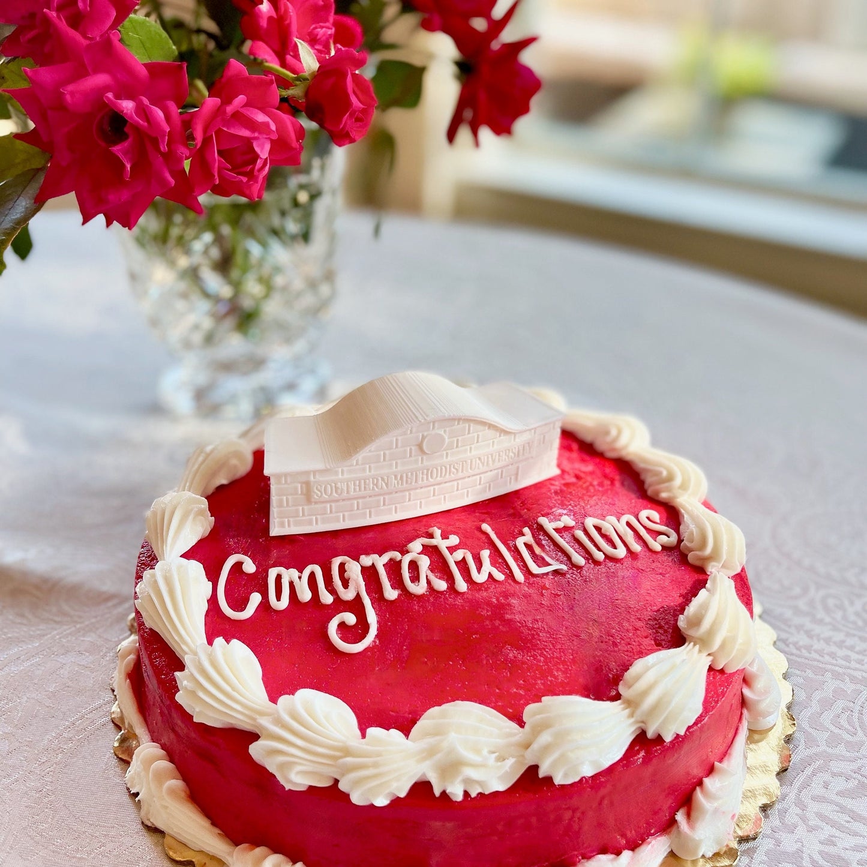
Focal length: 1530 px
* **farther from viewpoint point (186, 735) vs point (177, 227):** point (177, 227)
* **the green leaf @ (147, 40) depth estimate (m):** 0.758
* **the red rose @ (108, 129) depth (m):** 0.724
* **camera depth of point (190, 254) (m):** 1.077
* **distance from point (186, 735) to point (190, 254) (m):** 0.418
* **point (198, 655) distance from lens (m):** 0.763
